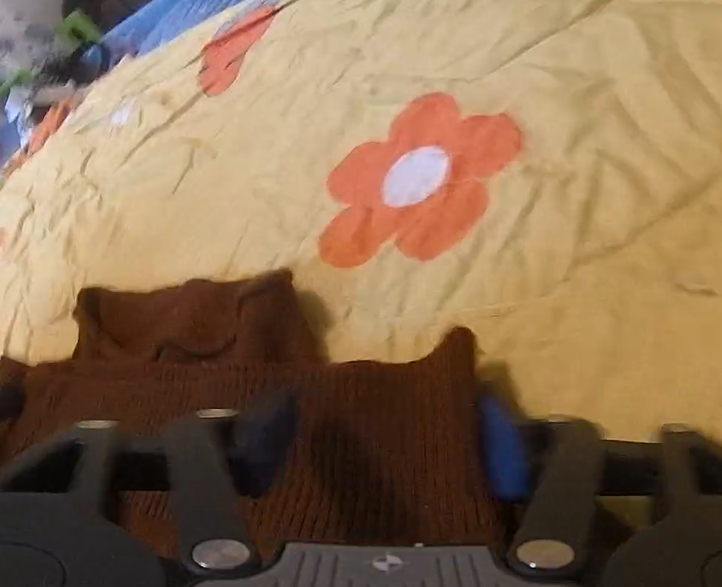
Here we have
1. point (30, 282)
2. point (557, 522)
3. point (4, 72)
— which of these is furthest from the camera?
point (4, 72)

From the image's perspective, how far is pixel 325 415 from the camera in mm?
152

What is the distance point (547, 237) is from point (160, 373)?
0.149 metres

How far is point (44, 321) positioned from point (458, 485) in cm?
34.6

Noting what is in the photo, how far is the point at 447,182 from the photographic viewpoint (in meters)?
0.220

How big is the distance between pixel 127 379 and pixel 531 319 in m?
0.155

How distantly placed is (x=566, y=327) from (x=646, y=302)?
2.6cm

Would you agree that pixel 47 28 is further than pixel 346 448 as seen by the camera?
Yes

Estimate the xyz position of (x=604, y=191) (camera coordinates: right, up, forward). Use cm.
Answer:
(8.4, 3.5, 17.6)

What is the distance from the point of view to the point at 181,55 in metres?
0.557

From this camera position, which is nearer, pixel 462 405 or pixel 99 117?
pixel 462 405

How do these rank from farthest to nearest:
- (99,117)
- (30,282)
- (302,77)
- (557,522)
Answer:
(99,117) > (30,282) > (302,77) > (557,522)

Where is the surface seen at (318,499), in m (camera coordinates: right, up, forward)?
(-0.011, -0.053, 0.136)

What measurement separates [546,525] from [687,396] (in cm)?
8.8

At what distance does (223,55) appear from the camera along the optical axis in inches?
18.45

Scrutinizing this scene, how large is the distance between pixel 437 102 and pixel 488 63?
0.033 meters

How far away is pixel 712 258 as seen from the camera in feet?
0.461

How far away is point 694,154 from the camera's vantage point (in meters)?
0.162

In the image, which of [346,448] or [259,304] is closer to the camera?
[346,448]

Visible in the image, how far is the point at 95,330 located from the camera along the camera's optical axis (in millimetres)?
272

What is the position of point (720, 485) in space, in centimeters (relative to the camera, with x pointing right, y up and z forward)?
(5.7, -3.2, 7.1)

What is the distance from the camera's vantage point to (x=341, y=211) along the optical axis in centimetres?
24.7

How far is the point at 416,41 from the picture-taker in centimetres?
30.1
